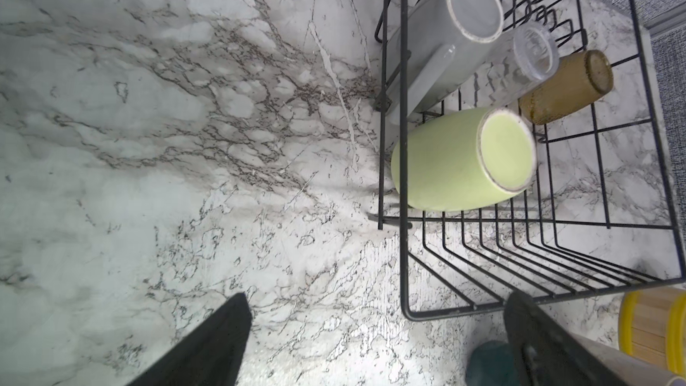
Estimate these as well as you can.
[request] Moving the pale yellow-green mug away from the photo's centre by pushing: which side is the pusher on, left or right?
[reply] Left.
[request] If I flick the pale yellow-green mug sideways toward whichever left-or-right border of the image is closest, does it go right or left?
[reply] Right.
